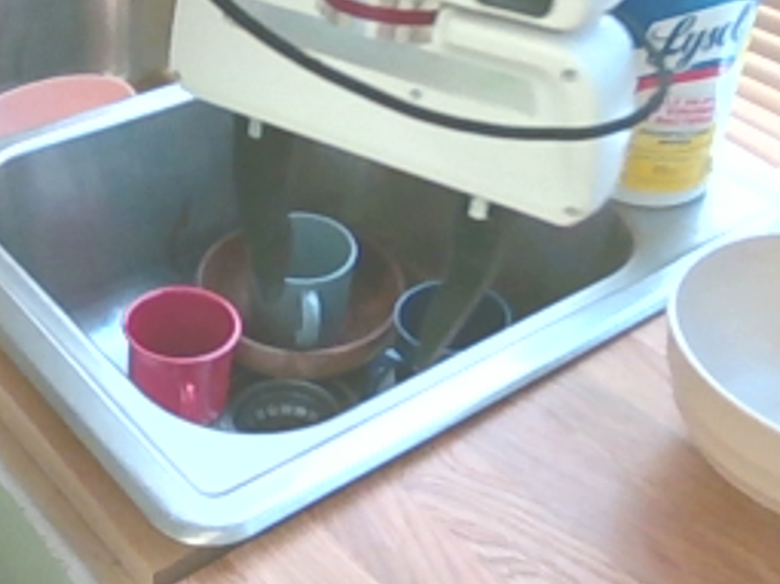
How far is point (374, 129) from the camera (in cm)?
47.4
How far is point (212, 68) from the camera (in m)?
0.508
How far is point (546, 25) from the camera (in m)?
0.409
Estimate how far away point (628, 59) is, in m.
0.412
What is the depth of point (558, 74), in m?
0.422
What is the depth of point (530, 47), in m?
0.419
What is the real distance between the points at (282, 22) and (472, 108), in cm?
8.6
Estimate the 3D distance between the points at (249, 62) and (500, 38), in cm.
11.3
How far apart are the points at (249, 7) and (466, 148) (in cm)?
10.6
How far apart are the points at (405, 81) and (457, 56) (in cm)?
2.3
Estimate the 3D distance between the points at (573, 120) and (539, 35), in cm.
3.5
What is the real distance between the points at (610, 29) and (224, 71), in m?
0.161
